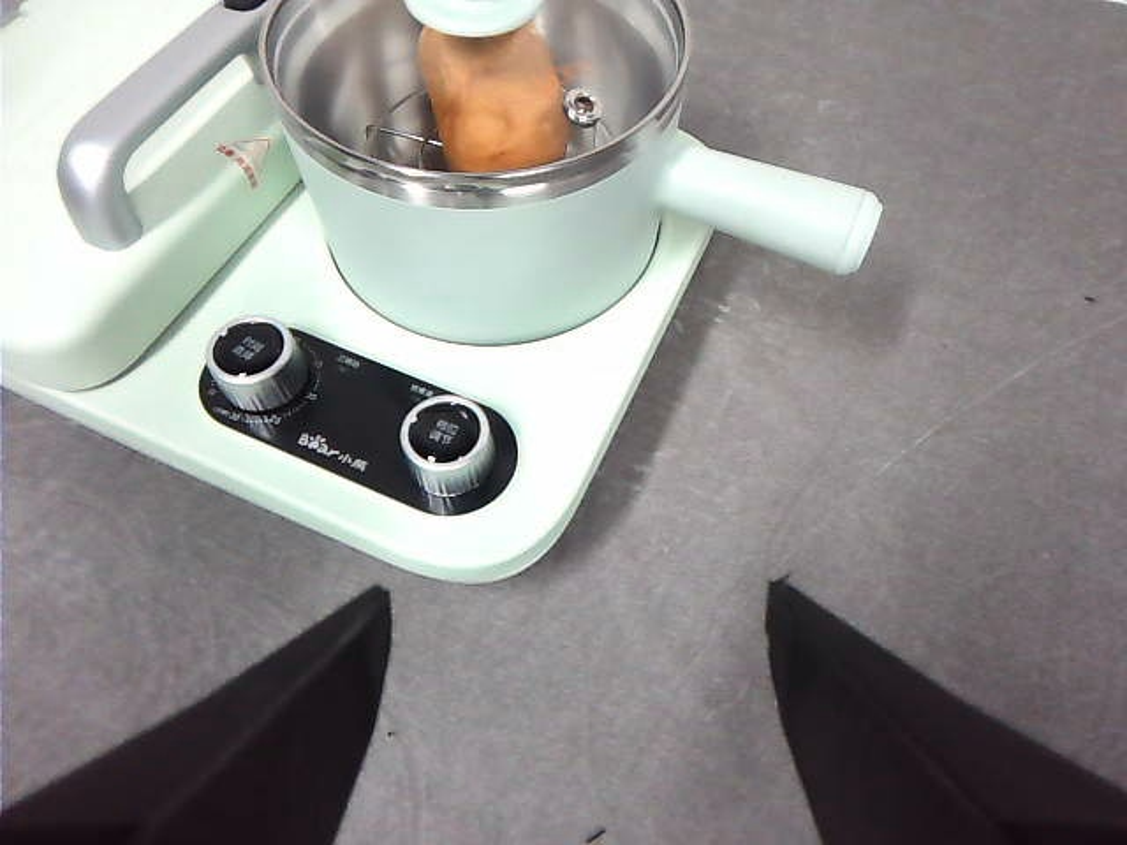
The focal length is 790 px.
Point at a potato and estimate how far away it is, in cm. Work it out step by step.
Pixel: (493, 104)
Opposite edges: (433, 107), (559, 80)
Apparent size = √((559 − 433)² + (107 − 80)²) = 129 px
Actual size ≈ 5.1 cm
Depth = focal length × actual size ÷ apparent size = 790 × 5.1 ÷ 129 = 31.2 cm
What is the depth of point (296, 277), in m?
0.351
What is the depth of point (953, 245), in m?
0.445
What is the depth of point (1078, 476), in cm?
37.1
